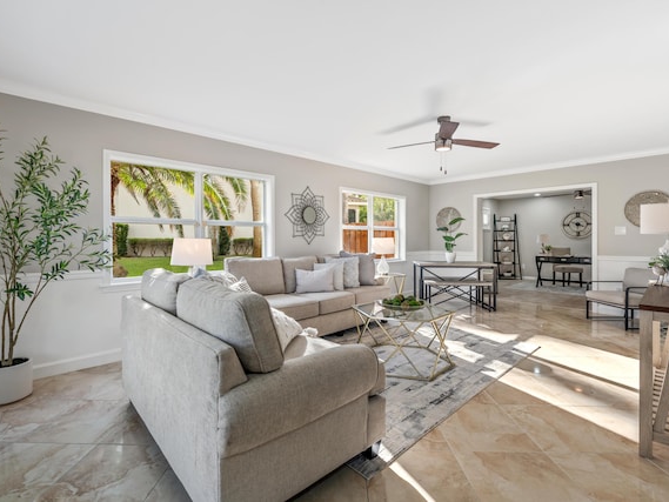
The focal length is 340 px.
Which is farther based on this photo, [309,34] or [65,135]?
[65,135]

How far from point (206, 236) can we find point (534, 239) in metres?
8.84

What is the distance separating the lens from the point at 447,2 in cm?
187

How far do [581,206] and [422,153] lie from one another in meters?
6.13

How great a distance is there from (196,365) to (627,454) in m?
2.27

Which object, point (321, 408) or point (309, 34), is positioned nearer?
point (321, 408)

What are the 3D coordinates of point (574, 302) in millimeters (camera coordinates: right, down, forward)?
(4289, 928, 6272)

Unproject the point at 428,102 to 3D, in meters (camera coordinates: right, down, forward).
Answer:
(0.87, -1.38, 3.21)

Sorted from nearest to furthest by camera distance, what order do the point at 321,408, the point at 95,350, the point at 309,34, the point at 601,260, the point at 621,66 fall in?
the point at 321,408
the point at 309,34
the point at 621,66
the point at 95,350
the point at 601,260

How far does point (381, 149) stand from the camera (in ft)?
16.1

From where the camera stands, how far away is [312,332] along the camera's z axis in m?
2.14

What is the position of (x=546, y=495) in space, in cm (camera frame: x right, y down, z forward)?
(95, 110, 157)

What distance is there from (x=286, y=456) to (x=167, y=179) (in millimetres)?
3359

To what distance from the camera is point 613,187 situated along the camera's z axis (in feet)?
17.7

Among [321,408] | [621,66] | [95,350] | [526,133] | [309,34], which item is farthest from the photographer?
[526,133]

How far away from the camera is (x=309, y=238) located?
5.10 metres

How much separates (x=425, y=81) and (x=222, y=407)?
107 inches

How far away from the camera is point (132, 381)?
7.00ft

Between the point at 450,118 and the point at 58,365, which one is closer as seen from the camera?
the point at 58,365

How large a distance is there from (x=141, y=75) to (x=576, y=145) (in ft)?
17.3

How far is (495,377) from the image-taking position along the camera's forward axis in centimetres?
286

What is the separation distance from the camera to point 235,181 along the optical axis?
437 centimetres

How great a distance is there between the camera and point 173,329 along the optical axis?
1558 millimetres
